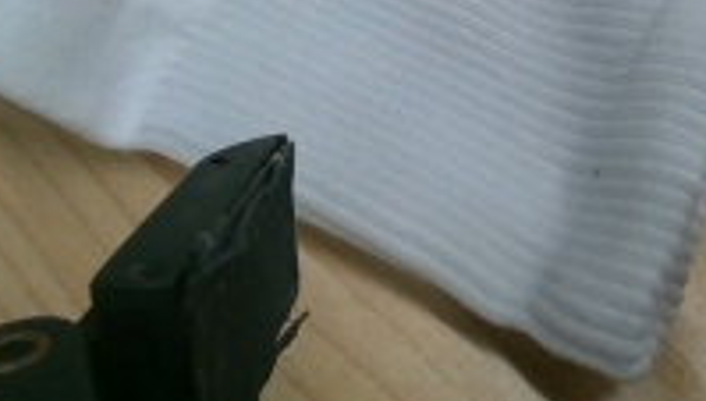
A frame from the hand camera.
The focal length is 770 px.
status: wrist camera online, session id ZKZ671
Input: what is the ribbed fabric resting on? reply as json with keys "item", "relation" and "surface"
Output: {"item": "white ribbed fabric", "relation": "on", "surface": "light wooden surface"}
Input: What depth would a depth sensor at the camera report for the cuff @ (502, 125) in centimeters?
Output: 13.8 centimetres.
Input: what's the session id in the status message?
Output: ZKZ671
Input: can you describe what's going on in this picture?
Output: a piece of white fabric with a ribbed section lies across a light wood surface. a dark, worn-looking gripper finger pokes in from the lower left, close to the fabric's edge. the picture is a bit blurry.
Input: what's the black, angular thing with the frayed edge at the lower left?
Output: a gripper finger
